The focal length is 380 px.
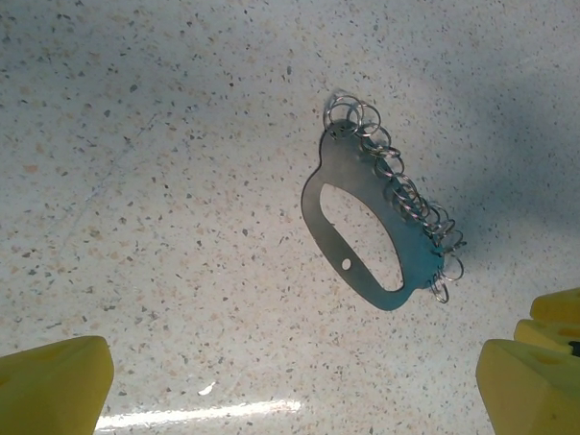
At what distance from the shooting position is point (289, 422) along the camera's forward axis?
234 mm

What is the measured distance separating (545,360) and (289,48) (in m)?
0.214

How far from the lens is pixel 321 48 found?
246mm

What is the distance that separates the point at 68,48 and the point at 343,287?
0.206m

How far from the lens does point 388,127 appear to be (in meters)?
0.275

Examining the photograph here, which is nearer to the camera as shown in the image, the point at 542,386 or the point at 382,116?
the point at 542,386

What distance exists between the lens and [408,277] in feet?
0.936

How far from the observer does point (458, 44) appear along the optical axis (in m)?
0.315

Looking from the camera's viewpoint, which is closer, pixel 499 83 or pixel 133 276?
pixel 133 276

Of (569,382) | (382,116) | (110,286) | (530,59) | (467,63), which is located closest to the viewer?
(569,382)

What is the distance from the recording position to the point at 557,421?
6.7cm

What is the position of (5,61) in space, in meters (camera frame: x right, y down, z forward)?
(-0.125, -0.068, 0.162)

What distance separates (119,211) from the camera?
18.5 cm

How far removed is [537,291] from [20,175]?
437 mm

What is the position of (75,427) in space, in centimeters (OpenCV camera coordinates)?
(-4.7, 4.6, 8.0)

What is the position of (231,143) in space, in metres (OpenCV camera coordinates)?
(-0.033, -0.042, 0.215)

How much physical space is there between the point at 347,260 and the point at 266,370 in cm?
8.8

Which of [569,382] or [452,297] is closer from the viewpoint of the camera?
[569,382]

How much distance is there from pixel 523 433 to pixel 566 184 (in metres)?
0.422

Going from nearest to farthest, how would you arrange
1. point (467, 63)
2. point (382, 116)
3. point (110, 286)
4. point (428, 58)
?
point (110, 286), point (382, 116), point (428, 58), point (467, 63)

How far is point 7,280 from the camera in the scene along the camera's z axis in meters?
0.162

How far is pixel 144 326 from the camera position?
19.1cm

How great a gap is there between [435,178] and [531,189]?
14.2cm
